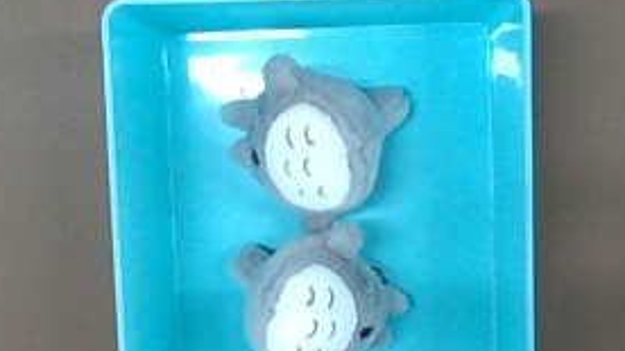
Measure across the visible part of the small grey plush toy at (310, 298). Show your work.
Actual span ≈ 8.9 cm
Opposite edges: (250, 339), (367, 262)
Apparent span = √((367 - 250)² + (339 - 262)²) = 140 px
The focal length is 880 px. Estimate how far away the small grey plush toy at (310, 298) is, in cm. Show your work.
Depth = focal length × actual span / apparent span = 880 × 8.9 / 140 = 55.9 cm
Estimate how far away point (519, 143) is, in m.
0.516
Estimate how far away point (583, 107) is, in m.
0.596
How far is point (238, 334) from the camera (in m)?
0.613
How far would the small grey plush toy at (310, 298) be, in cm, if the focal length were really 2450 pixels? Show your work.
Depth = focal length × actual span / apparent span = 2450 × 8.9 / 140 = 155.8 cm
